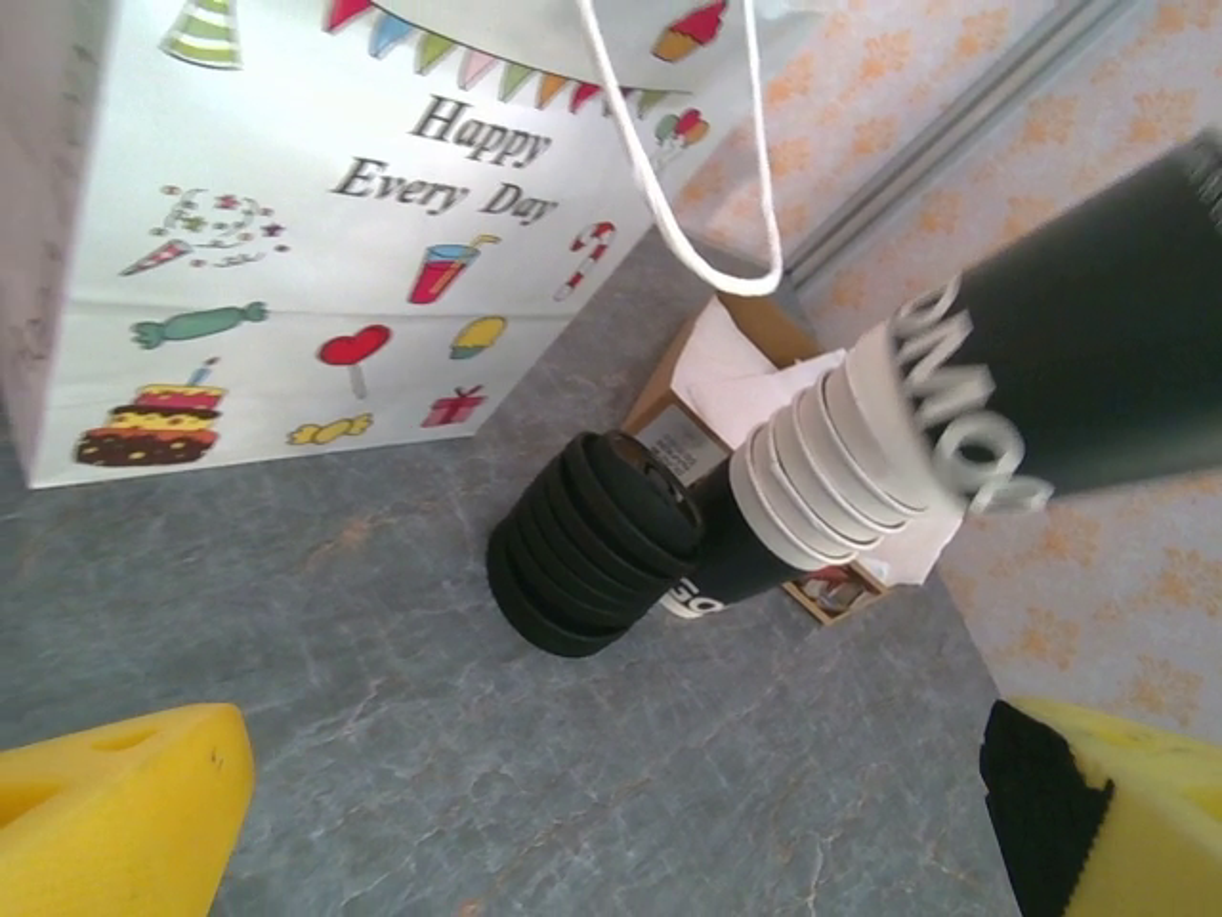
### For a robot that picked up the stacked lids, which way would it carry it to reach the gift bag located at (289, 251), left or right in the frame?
left

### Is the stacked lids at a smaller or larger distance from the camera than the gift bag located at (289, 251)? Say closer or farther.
farther

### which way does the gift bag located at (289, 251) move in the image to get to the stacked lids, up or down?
down

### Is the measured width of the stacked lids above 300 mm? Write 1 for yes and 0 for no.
0

